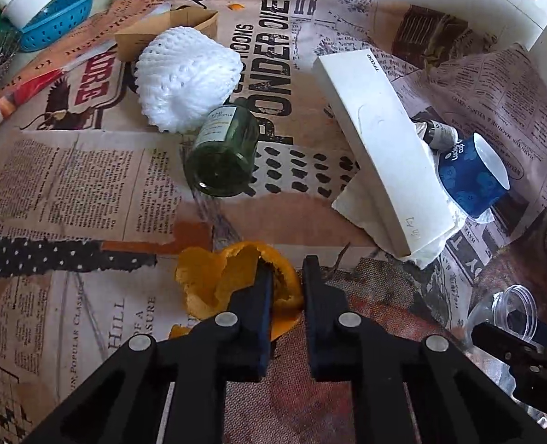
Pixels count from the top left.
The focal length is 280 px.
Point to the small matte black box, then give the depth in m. No small matte black box in view, so I can't say.
At which pixel can you see the newspaper-covered table, and how far away, in m? (72, 183), 0.17 m
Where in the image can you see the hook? I don't see the hook anywhere in the frame.
Next: the surface at (80, 49) or the white box at (386, 151), which is closer to the camera? The white box at (386, 151) is closest.
